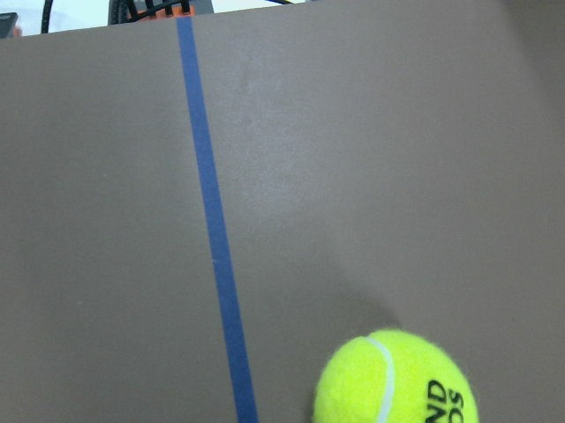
For point [125, 293] and the ball at pixel [396, 380], whose distance to the camera is larger?

Of point [125, 293] and the ball at pixel [396, 380], the one sitting further away is point [125, 293].

I need the depth offset of point [550, 144] relative to point [138, 223], please. (in centimeters)

Taking point [138, 223] as the reference, point [550, 144] is farther away by 4.9 centimeters.

From where this photo was taken, how far away is point [48, 227] in centimeters?

Point [48, 227] is at a depth of 21.3 centimeters.

camera to point [233, 304] distance pls
(in centimeters)

The distance from the camera to point [233, 304] comes out to 21.2 centimeters.

Between the ball at pixel [396, 380] and point [125, 293], how far is it in centimeters?

The actual distance between point [125, 293] and the ball at pixel [396, 380] is close to 13.6 centimeters.

In this picture, how far from the camera is point [18, 166] in centimeters?

The photo places point [18, 166] at a depth of 22.2 centimeters.

